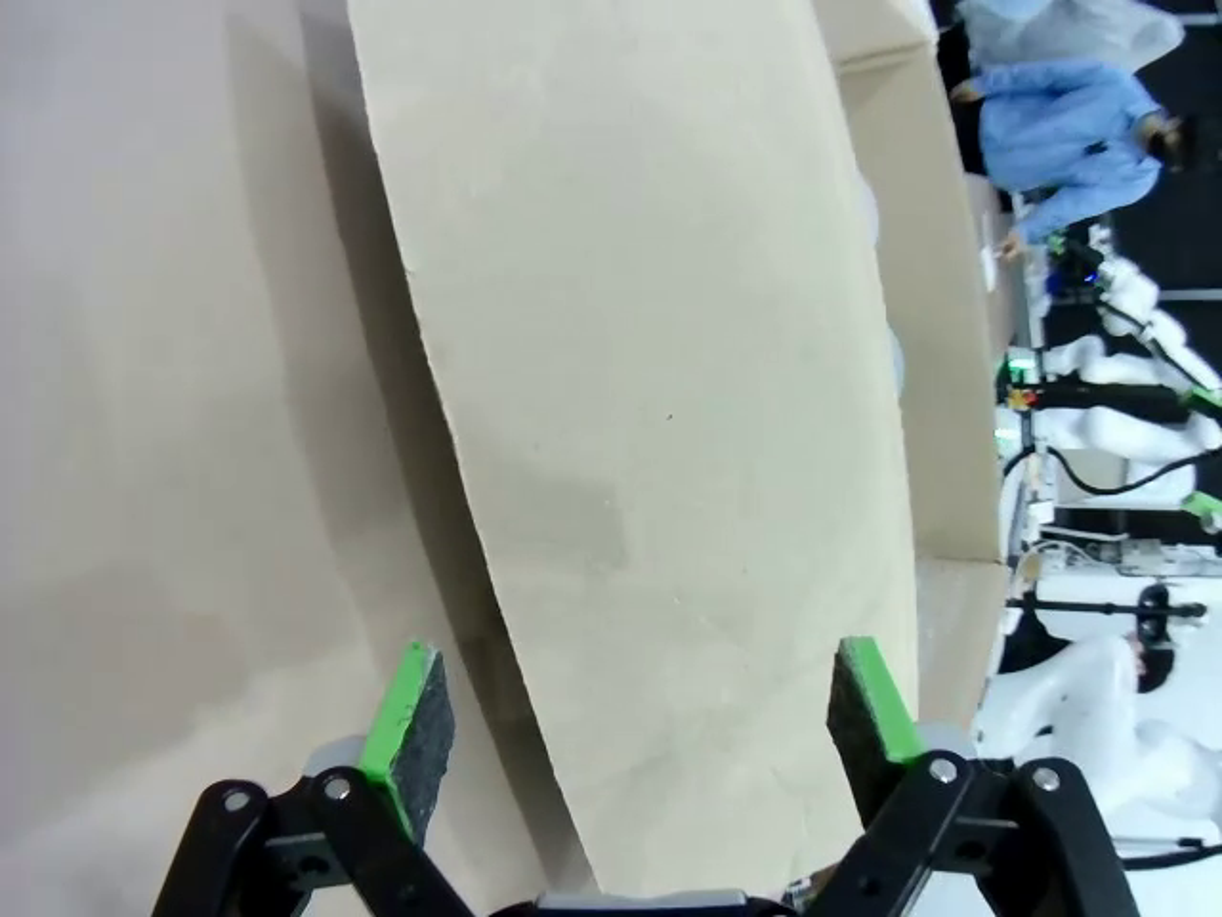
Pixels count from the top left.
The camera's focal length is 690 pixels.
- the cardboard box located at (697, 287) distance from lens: 171 millimetres
